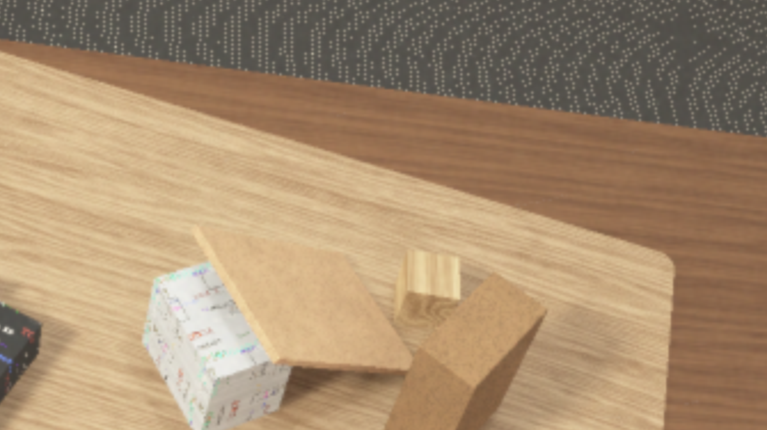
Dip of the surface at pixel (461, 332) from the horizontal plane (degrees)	0
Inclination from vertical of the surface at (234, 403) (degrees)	0
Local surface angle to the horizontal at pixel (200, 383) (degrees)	90
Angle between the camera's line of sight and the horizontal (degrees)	47
